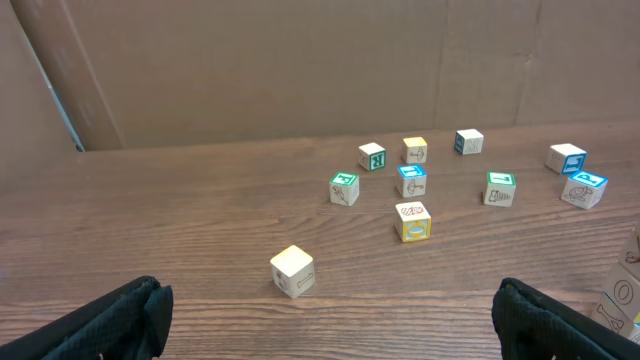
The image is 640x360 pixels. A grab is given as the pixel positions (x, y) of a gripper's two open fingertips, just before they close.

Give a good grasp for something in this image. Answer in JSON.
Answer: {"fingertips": [[351, 167], [389, 158]]}

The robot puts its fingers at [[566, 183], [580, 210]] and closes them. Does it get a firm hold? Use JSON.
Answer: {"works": true}

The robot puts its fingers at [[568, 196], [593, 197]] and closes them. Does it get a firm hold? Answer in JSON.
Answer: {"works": false, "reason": "too_narrow"}

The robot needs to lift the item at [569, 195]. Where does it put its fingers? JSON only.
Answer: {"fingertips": [[558, 195], [604, 197]]}

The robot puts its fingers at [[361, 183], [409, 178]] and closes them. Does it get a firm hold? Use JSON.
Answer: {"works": false, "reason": "slips"}

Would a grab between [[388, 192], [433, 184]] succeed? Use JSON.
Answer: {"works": true}

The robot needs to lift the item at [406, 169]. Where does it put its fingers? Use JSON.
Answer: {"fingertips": [[391, 189], [428, 184]]}

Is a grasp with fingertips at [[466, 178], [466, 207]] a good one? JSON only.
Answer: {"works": false, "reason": "misses"}

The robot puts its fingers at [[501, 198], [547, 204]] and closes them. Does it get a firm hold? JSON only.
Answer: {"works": false, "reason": "finger_hits_object"}

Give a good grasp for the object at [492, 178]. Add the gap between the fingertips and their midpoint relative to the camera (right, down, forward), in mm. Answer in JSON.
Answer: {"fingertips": [[475, 193], [519, 199]], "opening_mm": 49, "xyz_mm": [217, 18, 400]}

